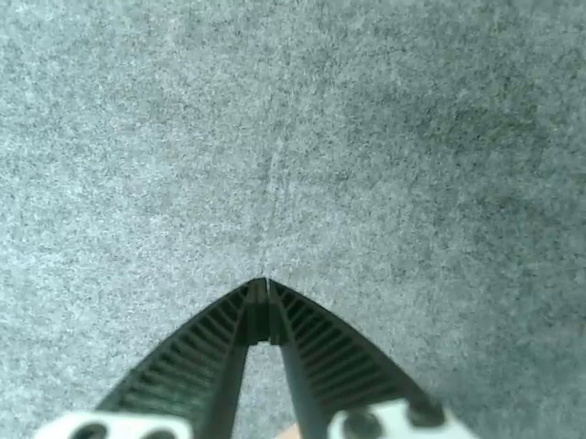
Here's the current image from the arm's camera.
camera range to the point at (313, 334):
104 millimeters
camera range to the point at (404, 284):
234 millimeters
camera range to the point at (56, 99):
191 millimeters
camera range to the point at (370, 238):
225 millimeters
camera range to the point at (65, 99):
191 millimeters
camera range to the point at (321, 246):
224 millimeters
